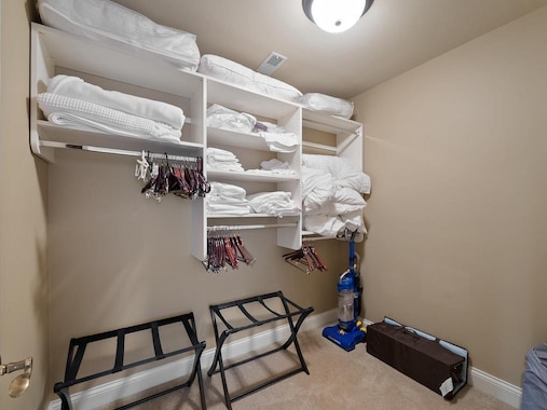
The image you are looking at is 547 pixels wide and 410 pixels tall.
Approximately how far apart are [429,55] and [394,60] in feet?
0.87

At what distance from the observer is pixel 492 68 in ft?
5.30

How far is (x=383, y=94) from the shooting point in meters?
2.33

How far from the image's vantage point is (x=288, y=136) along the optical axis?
200 cm

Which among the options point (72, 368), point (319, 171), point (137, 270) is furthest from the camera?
point (319, 171)

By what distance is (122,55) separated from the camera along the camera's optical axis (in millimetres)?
1478

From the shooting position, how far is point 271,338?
90.4 inches

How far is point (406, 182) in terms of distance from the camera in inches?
83.7

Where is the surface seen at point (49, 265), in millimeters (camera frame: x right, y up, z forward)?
(-1295, -359, 1550)

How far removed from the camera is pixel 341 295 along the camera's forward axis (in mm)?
2349

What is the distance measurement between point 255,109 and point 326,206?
1043 millimetres

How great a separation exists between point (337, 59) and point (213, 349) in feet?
8.34

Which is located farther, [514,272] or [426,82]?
[426,82]

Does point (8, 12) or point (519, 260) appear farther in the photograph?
point (519, 260)

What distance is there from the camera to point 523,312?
144cm

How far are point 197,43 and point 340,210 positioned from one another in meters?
1.71

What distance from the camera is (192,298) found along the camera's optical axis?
196 centimetres

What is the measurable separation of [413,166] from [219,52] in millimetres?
1824

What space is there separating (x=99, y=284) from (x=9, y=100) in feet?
3.61

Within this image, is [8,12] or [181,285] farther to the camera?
[181,285]

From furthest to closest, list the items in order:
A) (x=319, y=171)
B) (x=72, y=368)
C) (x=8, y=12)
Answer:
(x=319, y=171) > (x=72, y=368) > (x=8, y=12)

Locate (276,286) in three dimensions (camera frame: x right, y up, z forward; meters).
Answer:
(0.05, -0.78, 2.34)

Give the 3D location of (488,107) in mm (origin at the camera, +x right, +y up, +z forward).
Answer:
(1505, 680, 1631)
